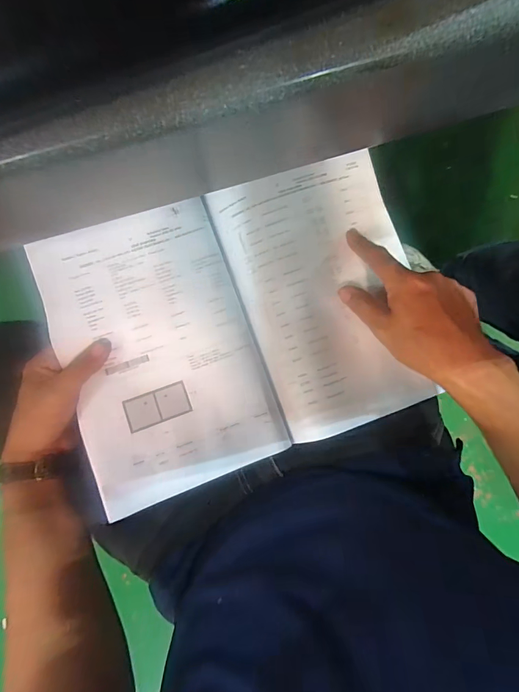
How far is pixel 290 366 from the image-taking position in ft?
1.293

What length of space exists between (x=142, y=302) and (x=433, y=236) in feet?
3.781

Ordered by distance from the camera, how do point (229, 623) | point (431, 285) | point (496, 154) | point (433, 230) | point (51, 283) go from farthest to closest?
1. point (433, 230)
2. point (496, 154)
3. point (51, 283)
4. point (431, 285)
5. point (229, 623)

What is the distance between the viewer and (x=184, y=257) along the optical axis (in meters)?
0.410

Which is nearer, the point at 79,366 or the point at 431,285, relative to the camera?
the point at 431,285

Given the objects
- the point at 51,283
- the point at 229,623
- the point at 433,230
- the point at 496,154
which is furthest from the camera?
the point at 433,230

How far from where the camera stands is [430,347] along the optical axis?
31.4 cm

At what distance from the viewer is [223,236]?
413mm

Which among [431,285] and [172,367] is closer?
[431,285]

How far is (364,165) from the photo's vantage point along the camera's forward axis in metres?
0.412

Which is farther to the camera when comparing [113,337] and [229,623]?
[113,337]

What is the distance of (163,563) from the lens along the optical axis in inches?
17.04

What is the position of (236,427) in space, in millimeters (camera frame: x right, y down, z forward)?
(-24, 85, 403)

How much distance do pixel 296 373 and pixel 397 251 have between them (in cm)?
17.6

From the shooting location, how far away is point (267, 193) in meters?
0.396

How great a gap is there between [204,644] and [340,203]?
16.44 inches

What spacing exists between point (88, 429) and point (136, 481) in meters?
0.070

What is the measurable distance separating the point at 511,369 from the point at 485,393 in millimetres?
34

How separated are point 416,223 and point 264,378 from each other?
3.582ft

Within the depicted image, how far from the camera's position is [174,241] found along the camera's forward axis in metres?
0.408

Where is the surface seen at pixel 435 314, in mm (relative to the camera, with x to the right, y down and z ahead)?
(146, -26, 313)

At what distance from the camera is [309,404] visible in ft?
1.276

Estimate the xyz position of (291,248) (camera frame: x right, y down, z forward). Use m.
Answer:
(0.033, -0.102, 0.391)
